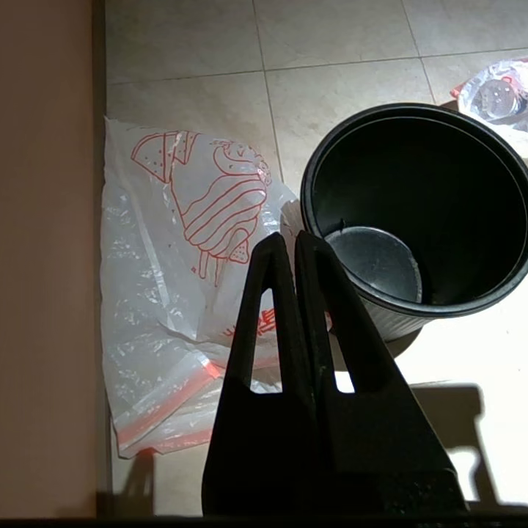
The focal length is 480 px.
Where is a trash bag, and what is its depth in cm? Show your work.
Position in the image: (193, 199)
Endpoints: (191, 444), (205, 134)
Apparent size = sqrt((205 - 191)^2 + (444 - 134)^2) = 310 px
True size: about 41.5 cm
Depth = focal length * true size / apparent size = 480 * 41.5 / 310 = 64.3 cm
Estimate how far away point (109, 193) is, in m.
0.695
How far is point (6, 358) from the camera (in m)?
0.343
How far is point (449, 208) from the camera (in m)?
0.635
